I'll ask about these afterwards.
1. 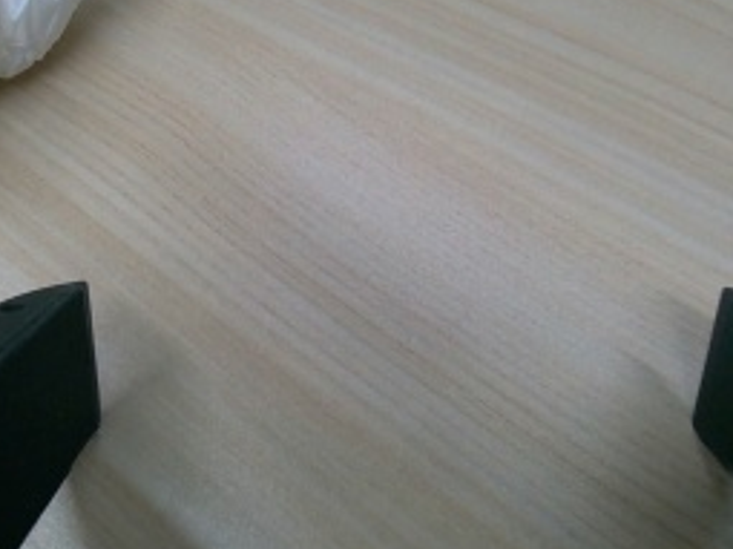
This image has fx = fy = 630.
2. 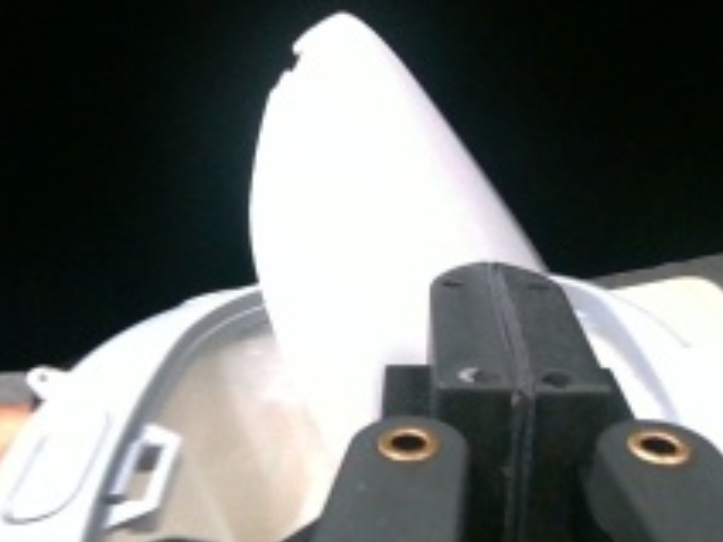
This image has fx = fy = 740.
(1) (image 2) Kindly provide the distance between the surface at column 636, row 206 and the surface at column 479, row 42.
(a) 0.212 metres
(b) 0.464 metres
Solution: (b)
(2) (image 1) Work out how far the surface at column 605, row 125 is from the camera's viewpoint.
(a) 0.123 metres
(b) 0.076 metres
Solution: (a)
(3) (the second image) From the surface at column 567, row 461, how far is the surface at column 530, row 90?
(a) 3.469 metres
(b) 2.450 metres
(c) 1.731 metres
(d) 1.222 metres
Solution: (d)
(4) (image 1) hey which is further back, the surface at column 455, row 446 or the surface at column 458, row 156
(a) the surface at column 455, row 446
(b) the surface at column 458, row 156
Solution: (b)
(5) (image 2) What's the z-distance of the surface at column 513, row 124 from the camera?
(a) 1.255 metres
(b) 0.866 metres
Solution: (a)
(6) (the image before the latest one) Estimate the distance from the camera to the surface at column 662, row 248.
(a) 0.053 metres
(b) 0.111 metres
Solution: (b)
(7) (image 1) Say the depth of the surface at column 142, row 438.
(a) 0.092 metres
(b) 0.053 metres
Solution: (a)
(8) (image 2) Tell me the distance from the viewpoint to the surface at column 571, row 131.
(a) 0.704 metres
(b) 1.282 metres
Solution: (b)
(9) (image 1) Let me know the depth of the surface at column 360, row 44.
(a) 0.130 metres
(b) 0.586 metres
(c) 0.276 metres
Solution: (a)
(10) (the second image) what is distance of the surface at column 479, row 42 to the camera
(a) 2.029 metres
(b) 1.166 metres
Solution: (b)
